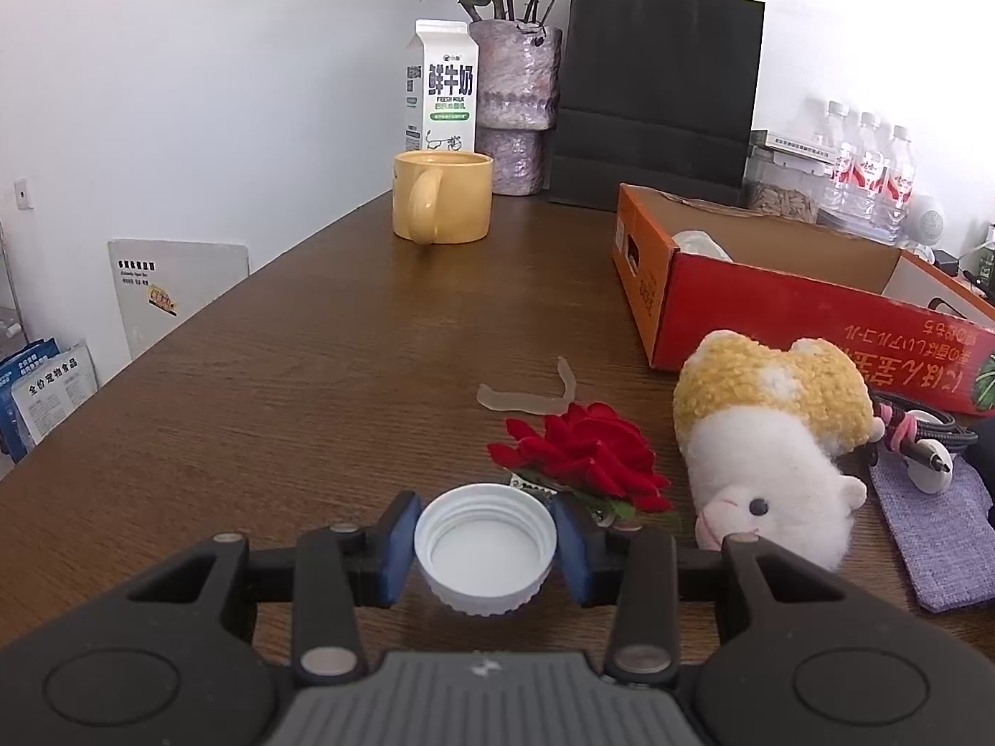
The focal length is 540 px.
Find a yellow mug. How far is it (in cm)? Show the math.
Pixel: (440, 193)
Endpoints: (392, 197), (491, 197)
Apparent span = 491 - 392 = 99 px
Real span: about 9.1 cm
Depth = focal length * real span / apparent span = 540 * 9.1 / 99 = 49.6 cm
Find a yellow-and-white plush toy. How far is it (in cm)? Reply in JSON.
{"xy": [763, 416], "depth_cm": 18.3}
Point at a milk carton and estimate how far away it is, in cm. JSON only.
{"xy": [440, 54], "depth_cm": 55.9}
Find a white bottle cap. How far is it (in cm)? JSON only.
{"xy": [484, 539], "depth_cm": 13.3}
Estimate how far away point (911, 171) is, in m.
0.594
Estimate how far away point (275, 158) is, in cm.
83.3
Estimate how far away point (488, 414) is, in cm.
25.9
